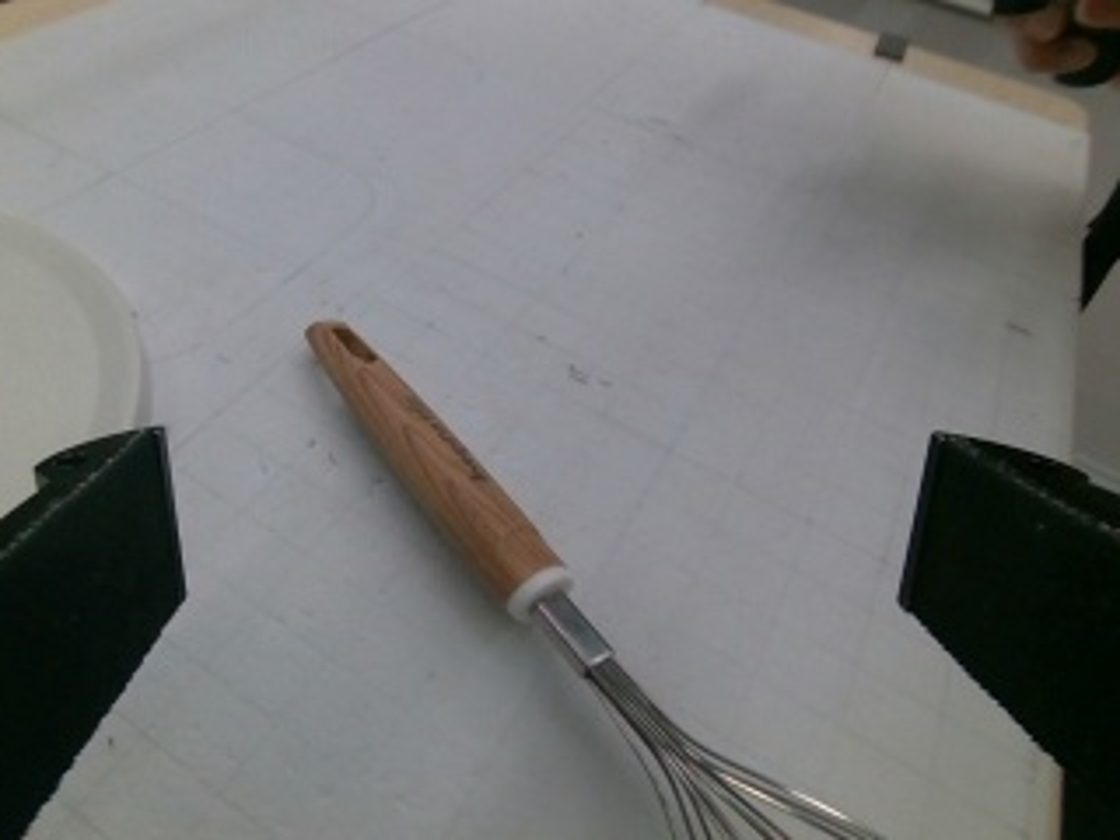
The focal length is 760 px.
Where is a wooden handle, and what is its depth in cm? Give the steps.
Pixel: (474, 512)
Endpoints: (406, 483), (458, 441)
Apparent size = √((458 - 406)² + (483 - 441)²) = 67 px
True size ≈ 1.9 cm
Depth = focal length × true size / apparent size = 760 × 1.9 / 67 = 21.6 cm
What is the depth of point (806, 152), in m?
0.402
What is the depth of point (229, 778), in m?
0.170
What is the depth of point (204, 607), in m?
0.196
